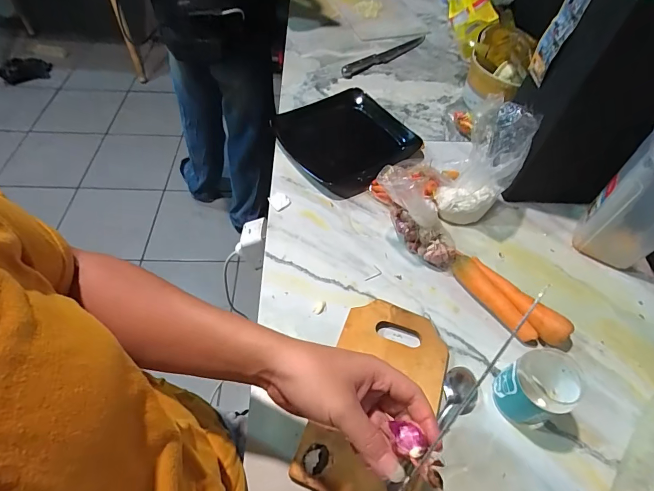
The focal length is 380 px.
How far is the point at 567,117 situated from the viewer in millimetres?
496

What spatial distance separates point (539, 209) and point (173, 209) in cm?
164.1

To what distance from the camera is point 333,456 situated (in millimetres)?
400

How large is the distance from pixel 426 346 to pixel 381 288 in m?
0.101

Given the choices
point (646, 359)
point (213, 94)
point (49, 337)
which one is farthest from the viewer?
point (213, 94)

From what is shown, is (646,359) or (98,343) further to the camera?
(646,359)

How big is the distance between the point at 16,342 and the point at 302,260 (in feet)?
1.301

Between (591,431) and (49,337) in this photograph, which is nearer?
(49,337)

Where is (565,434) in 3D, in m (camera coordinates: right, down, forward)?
(0.278, 0.220, 0.437)

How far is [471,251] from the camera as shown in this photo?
58.7 centimetres

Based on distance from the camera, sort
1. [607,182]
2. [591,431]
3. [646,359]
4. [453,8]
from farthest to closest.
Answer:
[453,8] > [607,182] > [646,359] > [591,431]

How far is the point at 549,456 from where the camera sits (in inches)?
16.51

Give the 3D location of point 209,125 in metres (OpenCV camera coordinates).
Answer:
(-0.420, -0.430, 1.341)

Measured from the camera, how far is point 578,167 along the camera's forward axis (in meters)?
0.542

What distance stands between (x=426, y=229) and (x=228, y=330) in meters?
0.336

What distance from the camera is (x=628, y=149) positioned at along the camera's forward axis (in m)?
0.505

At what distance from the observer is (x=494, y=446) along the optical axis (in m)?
0.424

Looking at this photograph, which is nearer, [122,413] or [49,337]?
[49,337]

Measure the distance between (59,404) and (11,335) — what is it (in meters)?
0.039

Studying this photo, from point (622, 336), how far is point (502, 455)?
247 millimetres

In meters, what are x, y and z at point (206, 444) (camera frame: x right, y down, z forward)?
(-0.106, 0.174, 0.329)

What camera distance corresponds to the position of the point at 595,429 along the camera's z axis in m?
0.441

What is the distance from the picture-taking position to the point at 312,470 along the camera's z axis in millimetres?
394
